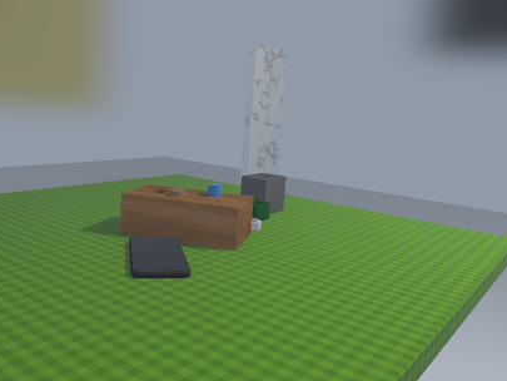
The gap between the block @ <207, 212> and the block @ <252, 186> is 14.1 cm.
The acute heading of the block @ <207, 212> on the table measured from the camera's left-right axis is 12°.
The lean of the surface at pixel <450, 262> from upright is 90°.
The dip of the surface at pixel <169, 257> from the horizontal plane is 0°.
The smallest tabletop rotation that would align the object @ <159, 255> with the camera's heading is 16°.
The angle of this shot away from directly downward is 80°.
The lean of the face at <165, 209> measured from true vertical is 0°.
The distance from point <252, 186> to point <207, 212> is 25.4 cm.
